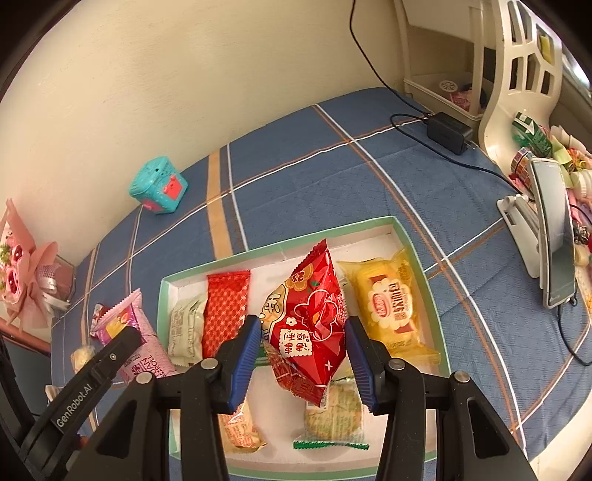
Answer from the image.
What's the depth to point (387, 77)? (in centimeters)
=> 37.9cm
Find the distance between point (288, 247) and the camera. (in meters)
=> 0.239m
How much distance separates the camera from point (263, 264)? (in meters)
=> 0.255m
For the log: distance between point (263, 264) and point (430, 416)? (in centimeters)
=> 23.6cm
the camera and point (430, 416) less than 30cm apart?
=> yep
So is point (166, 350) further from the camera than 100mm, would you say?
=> yep
